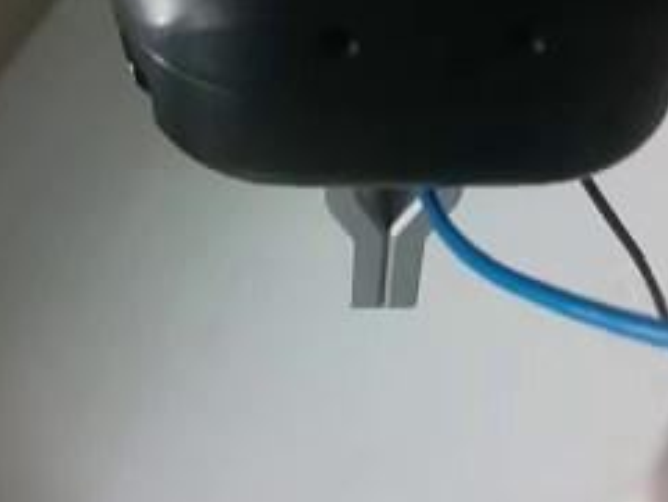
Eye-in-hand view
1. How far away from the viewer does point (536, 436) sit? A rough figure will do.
~1.04 meters
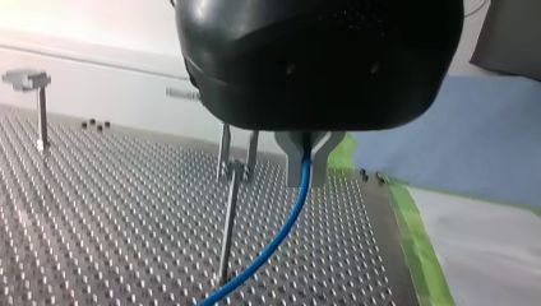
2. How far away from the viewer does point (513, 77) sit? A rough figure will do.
~1.10 meters
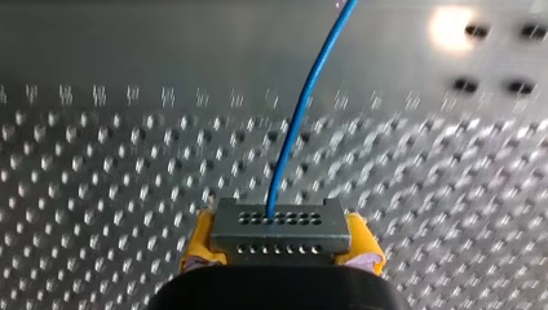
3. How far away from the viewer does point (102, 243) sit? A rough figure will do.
~0.27 meters
